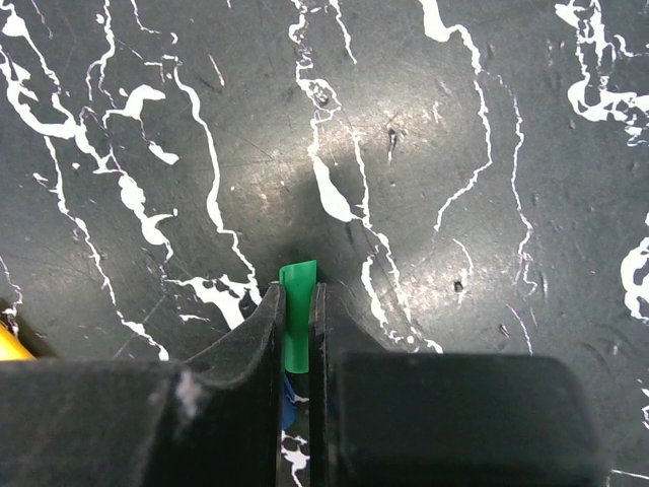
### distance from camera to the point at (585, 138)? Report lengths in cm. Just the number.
14.7

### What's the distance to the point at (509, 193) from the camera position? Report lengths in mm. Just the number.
149

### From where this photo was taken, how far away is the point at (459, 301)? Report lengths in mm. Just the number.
155

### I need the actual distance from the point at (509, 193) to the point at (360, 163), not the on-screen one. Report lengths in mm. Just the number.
57

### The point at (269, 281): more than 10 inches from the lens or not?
no

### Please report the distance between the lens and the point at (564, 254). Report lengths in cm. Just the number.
15.3

